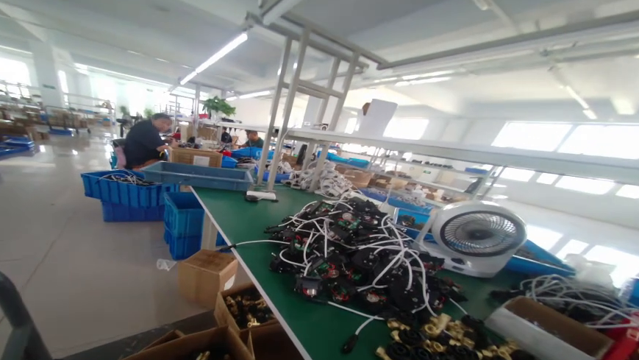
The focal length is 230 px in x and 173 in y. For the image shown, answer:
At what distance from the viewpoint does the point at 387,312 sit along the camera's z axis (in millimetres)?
447

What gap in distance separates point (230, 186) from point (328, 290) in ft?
3.096

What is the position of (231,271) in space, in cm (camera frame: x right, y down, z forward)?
(-43.9, 60.5, 102.2)

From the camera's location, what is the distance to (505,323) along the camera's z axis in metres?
0.466

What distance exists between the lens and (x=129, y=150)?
7.059 ft

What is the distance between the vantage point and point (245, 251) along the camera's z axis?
59.2cm

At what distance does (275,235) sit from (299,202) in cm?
80.3

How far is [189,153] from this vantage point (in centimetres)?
150.1

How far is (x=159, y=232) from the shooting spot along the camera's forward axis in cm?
169.9

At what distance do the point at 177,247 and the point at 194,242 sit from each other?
0.124 meters

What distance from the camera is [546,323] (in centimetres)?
51.9

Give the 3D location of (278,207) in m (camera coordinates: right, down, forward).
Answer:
(-0.267, 0.236, 1.413)

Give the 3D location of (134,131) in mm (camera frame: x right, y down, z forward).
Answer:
(-1796, -627, 2110)

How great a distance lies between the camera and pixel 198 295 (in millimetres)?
938

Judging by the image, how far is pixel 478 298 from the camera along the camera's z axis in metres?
0.694
